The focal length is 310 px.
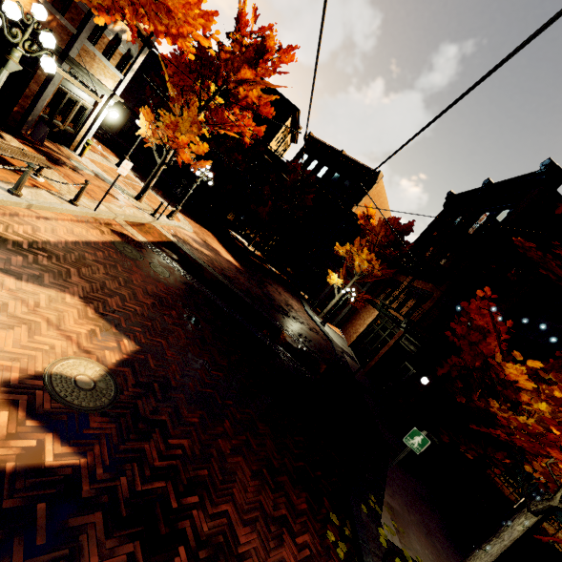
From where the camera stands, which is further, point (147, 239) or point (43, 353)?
point (147, 239)

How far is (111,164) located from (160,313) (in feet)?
49.2

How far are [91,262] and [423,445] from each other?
8577mm

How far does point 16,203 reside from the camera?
694cm

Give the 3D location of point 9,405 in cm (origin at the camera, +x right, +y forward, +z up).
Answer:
(-311, 339, -142)

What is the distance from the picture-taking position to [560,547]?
720 cm

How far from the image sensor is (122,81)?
45.8 ft

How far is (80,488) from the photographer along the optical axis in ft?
10.6

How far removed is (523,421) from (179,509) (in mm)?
4684

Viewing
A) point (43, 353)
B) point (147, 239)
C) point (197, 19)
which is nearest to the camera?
point (43, 353)

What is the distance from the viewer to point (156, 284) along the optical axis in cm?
888

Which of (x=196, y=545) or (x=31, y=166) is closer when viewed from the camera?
(x=196, y=545)

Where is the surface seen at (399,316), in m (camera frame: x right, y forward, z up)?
(7.85, 20.58, -2.37)

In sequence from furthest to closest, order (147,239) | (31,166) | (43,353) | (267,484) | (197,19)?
(147,239), (31,166), (197,19), (267,484), (43,353)

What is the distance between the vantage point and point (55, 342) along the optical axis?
458 cm

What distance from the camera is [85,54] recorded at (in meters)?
11.8

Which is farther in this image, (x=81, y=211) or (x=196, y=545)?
(x=81, y=211)

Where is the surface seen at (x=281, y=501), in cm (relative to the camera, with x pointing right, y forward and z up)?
(-1, 516, -374)

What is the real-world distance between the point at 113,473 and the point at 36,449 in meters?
0.87

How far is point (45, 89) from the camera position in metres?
11.2

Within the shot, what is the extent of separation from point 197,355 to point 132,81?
127 feet

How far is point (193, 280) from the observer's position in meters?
11.5

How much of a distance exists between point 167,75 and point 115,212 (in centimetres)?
647
